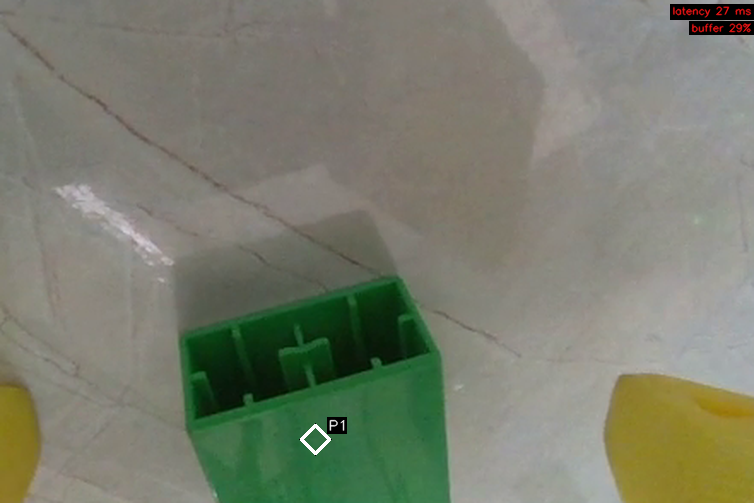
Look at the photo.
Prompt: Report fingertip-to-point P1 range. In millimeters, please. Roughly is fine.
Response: 11mm

